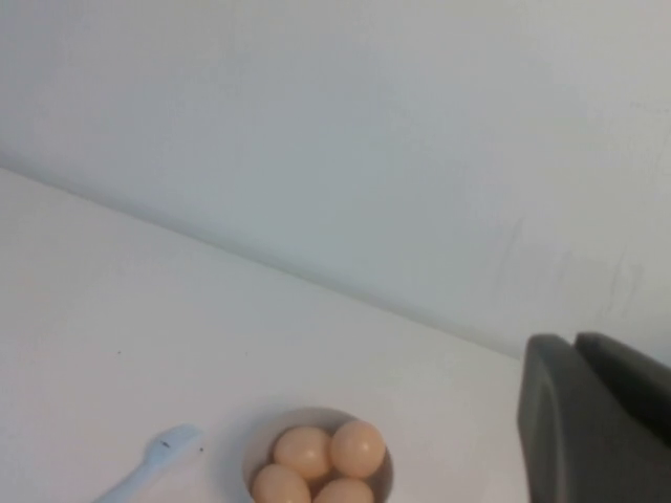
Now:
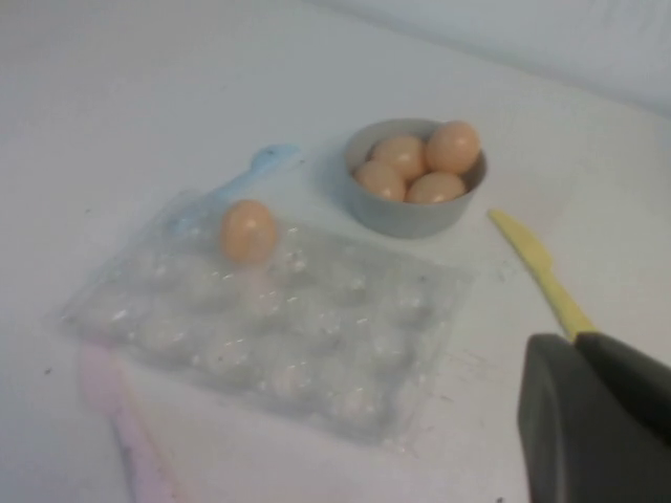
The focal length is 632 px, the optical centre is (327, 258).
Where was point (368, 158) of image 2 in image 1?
[269, 459]
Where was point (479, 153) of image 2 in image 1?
[385, 455]
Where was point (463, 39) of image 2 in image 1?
[370, 288]
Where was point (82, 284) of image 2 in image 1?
out of view
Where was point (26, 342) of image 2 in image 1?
out of view
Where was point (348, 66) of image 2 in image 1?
[256, 320]
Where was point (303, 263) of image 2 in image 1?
out of view
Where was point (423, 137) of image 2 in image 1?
[329, 429]
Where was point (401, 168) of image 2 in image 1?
[304, 470]
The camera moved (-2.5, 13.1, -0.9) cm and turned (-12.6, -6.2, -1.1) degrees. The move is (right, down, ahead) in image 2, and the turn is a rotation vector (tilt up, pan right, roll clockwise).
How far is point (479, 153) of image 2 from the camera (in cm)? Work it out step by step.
Match in image 1: (385, 455)
Lens distortion: small
With the camera's turn undone = (385, 455) rotated by (12.6, 6.2, 1.1) degrees = (449, 313)
Disparity in y = 313 - 153 = 160 px
Pixels from centre = 313 - 258 = 55 px
Depth = (focal length · move down - pixels from centre · move ahead) / disparity = (632 · 13.1 - 55 · (-0.9)) / 160 = (8279.2 - (-49.5)) / 160 = 8328.7 / 160 = 52.1 cm
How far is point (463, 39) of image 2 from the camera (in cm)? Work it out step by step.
Match in image 1: (370, 288)
Lens distortion: small
With the camera's turn undone = (370, 288) rotated by (12.6, 6.2, 1.1) degrees = (442, 149)
Disparity in y = 149 - 39 = 110 px
Pixels from centre = 149 - 258 = -109 px
Depth = (focal length · move down - pixels from centre · move ahead) / disparity = (632 · 13.1 - (-109) · (-0.9)) / 110 = (8279.2 - 98.1) / 110 = 8181.1 / 110 = 74.4 cm
